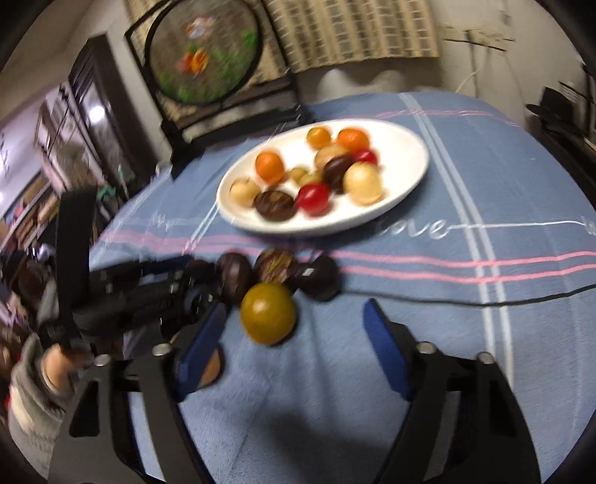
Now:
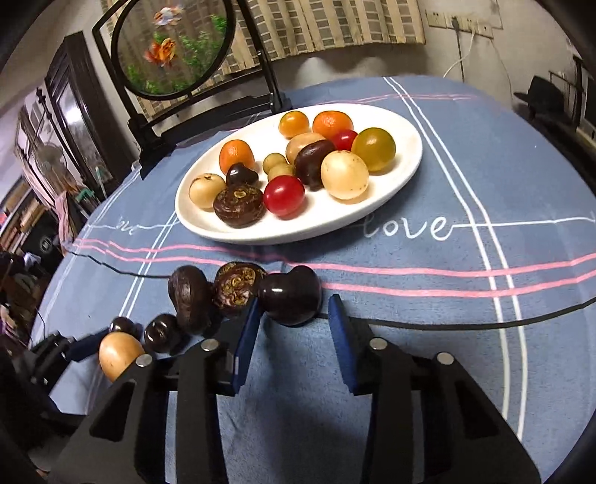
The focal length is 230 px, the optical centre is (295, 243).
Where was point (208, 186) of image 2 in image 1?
[247, 188]
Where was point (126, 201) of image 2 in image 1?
[158, 199]
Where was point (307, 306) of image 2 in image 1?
[330, 285]
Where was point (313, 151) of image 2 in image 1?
[337, 163]
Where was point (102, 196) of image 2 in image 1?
[124, 195]
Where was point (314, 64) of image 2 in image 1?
[335, 76]
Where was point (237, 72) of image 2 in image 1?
[262, 83]
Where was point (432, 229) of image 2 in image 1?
[433, 228]
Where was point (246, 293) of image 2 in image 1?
[282, 274]
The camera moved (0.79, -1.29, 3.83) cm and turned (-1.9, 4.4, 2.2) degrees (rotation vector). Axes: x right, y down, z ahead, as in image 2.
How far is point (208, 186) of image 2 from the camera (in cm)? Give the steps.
Same point in image 1: (247, 188)
Lens distortion: too large to triangulate
Depth by eye ~ 20.0 cm
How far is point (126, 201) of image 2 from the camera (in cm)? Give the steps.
Same point in image 1: (158, 199)
Lens distortion: too large to triangulate
Depth by eye ~ 36.4 cm
